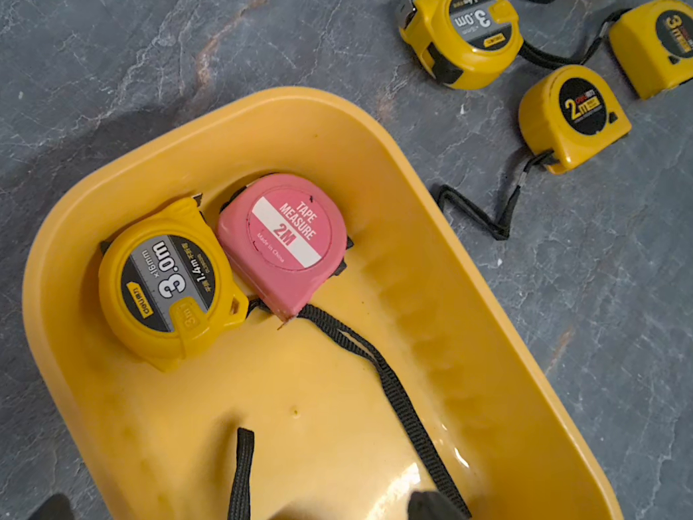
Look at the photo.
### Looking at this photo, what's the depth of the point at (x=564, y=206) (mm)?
Roughly 331 mm.

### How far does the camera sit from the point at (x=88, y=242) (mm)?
I'd say 167 mm.

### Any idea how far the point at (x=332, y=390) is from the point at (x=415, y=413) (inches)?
1.8 in

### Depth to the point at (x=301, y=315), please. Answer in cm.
Estimated at 22.8 cm.

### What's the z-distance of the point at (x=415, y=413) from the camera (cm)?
24.5 cm.

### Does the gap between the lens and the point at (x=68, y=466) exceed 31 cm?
No

